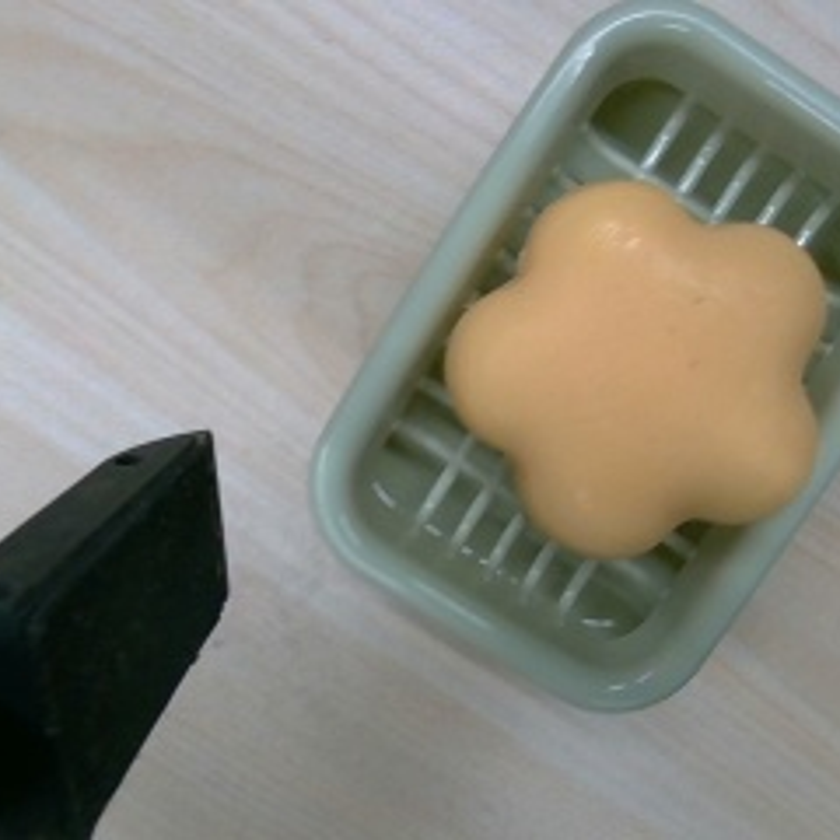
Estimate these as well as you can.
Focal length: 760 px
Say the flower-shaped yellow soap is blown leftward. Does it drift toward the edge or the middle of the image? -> the middle
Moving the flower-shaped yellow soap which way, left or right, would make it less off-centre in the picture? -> left
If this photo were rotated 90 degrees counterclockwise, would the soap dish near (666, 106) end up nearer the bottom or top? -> top
